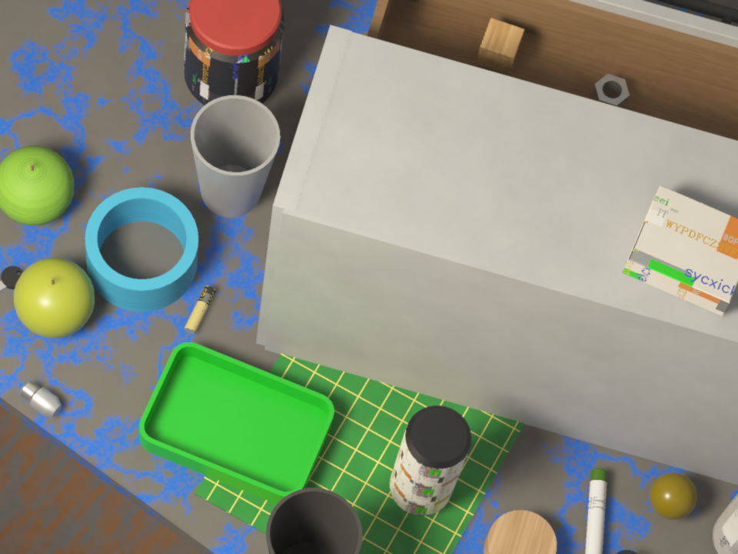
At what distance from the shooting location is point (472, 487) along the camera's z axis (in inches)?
76.39

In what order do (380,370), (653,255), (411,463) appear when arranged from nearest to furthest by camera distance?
(653,255), (411,463), (380,370)

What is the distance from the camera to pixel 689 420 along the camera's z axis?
1.866 metres

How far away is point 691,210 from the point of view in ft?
5.634

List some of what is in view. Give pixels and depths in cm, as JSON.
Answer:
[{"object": "cup", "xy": [234, 148], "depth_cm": 201.2}, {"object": "ball", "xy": [673, 495], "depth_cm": 191.5}]

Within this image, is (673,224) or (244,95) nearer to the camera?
(673,224)

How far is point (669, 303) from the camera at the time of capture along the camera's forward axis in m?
1.715

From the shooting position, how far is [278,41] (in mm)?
1982

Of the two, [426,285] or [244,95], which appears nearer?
[426,285]

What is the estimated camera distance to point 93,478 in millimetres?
2852

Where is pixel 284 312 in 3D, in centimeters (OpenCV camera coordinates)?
(-7.0, 2.9, 188.7)

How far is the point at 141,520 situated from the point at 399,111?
3.937ft

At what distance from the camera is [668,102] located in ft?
6.167

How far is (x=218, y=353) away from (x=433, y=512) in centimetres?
22.5

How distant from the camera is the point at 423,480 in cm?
183.9

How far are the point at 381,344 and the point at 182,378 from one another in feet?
0.596

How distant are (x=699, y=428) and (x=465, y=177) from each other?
31.2 centimetres

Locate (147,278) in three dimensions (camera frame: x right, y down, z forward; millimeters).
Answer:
(-193, 1, 1990)
